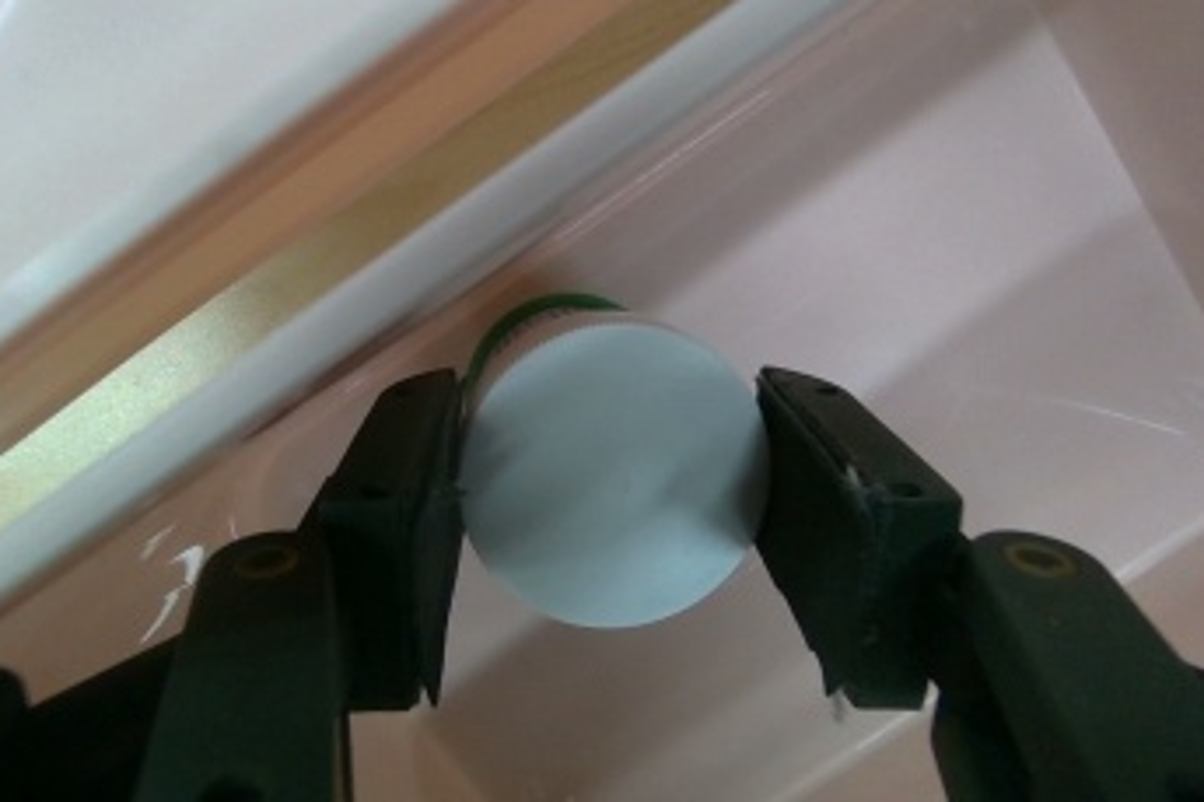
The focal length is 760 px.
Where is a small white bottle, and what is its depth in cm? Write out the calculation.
Position in the image: (610, 485)
Endpoints: (465, 452), (765, 472)
Apparent span = sqrt((765 - 465)**2 + (472 - 452)**2) = 301 px
Physical span ~ 3.7 cm
Distance = focal length * physical span / apparent span = 760 * 3.7 / 301 = 9.3 cm
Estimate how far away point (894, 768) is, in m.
0.179
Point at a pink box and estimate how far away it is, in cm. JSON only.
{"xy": [1020, 260], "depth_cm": 16.8}
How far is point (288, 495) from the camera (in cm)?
16.7
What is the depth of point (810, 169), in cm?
16.2
